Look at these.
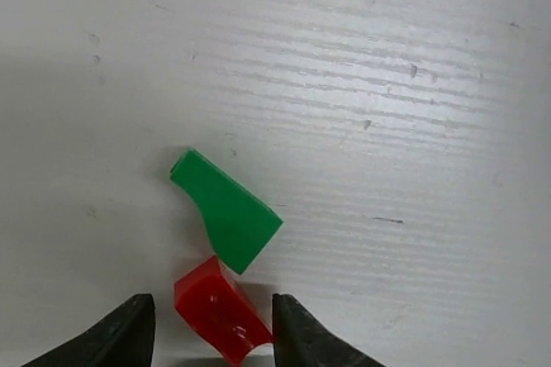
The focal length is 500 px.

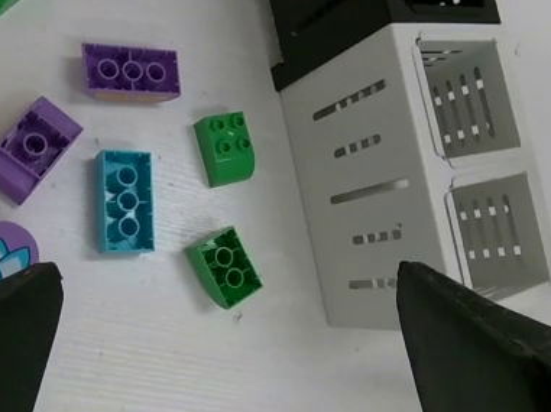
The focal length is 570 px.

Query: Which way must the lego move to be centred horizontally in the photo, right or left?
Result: right
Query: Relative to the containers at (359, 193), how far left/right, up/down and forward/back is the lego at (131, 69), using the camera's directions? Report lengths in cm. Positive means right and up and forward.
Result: -15.2, +8.0, -1.3
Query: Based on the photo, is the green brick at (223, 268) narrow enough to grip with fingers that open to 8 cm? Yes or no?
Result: Yes
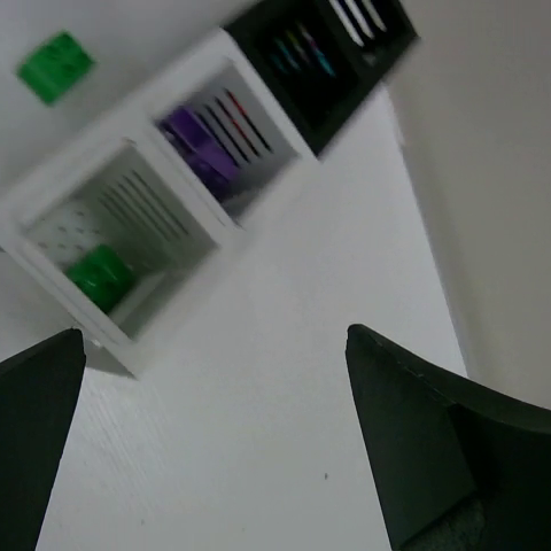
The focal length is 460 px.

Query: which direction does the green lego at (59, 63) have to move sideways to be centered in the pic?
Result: right
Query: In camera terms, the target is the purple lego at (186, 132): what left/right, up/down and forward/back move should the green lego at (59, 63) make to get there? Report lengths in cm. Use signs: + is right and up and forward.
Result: +9.7, -6.3, -3.6
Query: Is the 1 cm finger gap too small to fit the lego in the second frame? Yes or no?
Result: Yes
